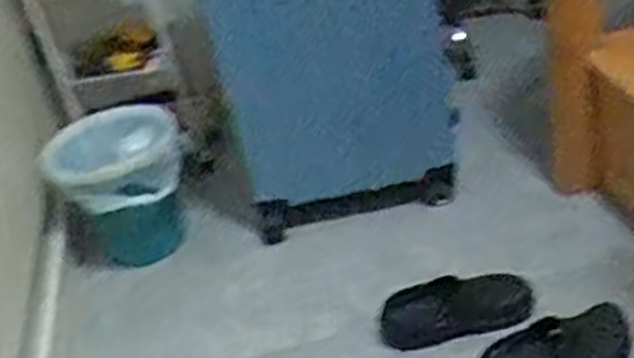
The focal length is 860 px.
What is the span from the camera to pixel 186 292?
155.4cm

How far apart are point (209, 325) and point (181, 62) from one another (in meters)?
0.649

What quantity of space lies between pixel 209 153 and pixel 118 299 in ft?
1.262

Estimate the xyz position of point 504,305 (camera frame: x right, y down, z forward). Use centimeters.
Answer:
(29.5, 19.9, 136.1)

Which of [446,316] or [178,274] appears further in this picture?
[178,274]

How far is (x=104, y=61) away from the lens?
75.08 inches

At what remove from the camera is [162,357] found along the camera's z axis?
1456 millimetres

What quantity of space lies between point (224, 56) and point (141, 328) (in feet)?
1.814

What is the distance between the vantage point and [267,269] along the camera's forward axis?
5.135 ft

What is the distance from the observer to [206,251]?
1.614 metres

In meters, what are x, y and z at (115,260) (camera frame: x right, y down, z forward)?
(-0.384, 0.155, 1.632)

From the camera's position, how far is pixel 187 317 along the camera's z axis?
1.508 meters

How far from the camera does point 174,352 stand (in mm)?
1461

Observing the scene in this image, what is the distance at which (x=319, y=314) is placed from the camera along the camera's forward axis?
1424mm

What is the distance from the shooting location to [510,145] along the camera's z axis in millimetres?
1504

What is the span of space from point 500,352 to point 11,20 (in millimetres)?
1254

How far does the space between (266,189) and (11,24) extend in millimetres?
668

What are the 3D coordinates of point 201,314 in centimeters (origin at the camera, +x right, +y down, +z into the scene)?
(-20.4, 24.0, 151.5)

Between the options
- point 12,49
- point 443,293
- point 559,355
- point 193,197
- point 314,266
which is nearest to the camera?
point 559,355

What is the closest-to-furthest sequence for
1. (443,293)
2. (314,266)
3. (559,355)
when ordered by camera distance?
1. (559,355)
2. (443,293)
3. (314,266)

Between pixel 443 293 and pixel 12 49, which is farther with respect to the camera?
pixel 12 49

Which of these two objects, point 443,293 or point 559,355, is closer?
point 559,355

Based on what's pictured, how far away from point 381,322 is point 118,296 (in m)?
0.484
